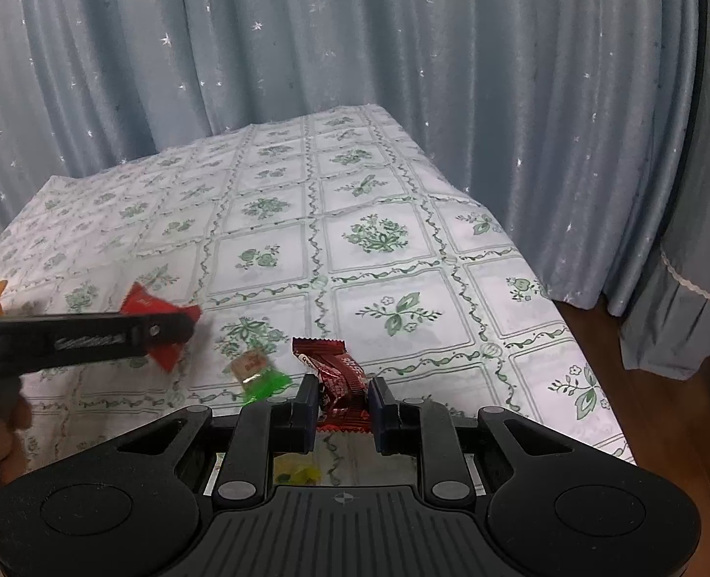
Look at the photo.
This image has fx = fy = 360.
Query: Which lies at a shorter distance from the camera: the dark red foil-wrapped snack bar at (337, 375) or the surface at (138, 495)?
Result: surface at (138, 495)
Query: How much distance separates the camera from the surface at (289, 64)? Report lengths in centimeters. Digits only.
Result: 63.2
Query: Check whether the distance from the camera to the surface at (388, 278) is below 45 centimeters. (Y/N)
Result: Y
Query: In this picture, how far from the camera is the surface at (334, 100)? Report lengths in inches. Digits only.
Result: 25.9
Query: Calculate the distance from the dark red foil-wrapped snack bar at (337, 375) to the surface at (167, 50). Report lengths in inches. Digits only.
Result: 27.8
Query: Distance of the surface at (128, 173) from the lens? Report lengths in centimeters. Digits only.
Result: 56.5
